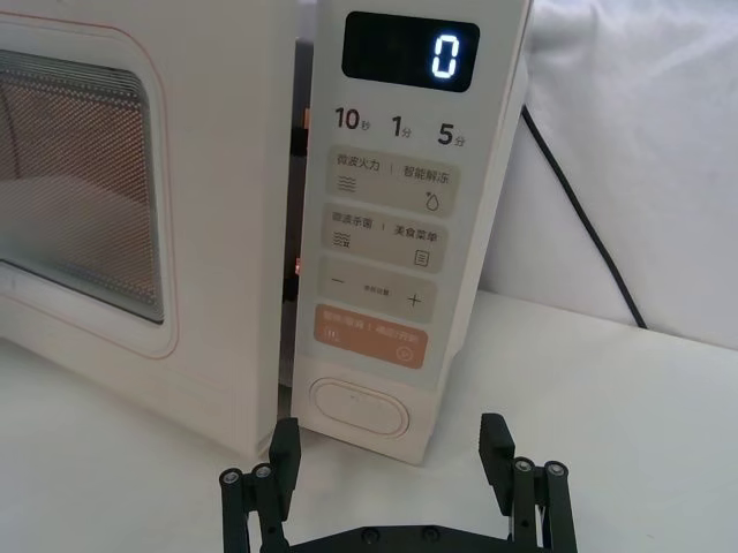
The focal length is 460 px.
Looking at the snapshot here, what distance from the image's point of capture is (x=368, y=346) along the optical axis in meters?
0.230

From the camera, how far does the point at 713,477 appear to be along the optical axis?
11.39 inches

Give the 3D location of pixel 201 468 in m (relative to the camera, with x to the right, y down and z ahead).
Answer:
(-0.093, 0.105, 0.251)

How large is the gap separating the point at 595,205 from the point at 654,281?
97 millimetres

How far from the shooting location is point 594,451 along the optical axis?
0.983ft

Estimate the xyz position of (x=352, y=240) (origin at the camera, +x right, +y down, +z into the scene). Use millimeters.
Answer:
(-7, -18, 211)

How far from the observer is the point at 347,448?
27.7 centimetres

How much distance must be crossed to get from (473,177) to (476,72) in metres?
0.039

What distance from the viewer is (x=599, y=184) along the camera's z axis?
16.97 inches

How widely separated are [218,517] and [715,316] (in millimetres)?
471

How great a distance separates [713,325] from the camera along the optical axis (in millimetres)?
441

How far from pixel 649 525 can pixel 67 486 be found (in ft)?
1.031

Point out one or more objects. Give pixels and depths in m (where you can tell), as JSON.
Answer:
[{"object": "black cable", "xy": [581, 219]}, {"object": "button", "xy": [358, 407], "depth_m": 0.248}, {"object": "orange key", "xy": [370, 338], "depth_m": 0.228}]

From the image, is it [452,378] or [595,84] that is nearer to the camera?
[452,378]

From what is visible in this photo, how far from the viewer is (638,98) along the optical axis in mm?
390

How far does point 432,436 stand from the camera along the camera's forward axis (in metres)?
0.296

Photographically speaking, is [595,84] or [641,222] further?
[641,222]

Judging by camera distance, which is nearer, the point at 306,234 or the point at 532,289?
the point at 306,234
